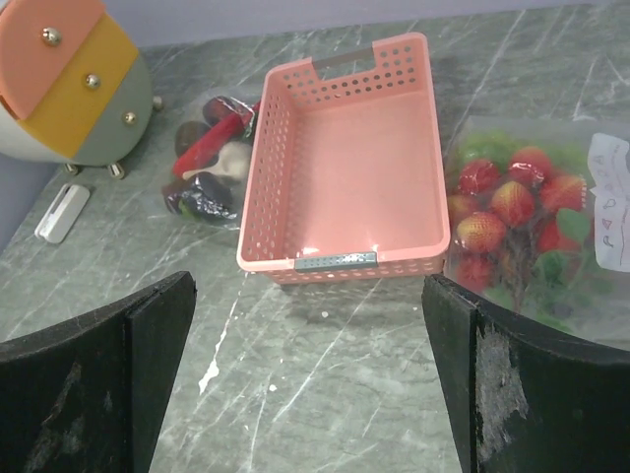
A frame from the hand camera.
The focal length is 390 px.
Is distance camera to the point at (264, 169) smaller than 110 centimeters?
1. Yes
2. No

1

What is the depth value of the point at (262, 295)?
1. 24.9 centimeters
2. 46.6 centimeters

2

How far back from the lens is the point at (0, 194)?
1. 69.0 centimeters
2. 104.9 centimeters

1

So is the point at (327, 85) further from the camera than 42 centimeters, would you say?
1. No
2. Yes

2

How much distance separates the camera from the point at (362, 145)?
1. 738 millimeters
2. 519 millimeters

2

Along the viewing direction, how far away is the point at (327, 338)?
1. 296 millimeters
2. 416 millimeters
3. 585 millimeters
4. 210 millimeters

2

